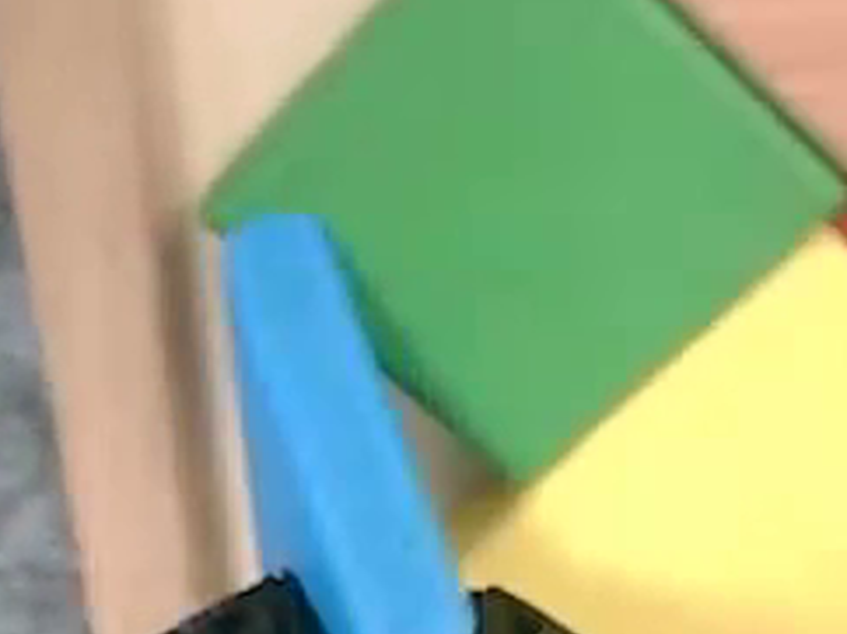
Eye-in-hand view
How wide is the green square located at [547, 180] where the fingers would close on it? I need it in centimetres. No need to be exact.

about 4 cm

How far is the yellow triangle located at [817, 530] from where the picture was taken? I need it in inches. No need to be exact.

about 5 in

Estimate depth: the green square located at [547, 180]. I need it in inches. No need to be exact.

about 5 in

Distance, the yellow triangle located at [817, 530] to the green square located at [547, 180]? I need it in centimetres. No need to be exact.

about 4 cm

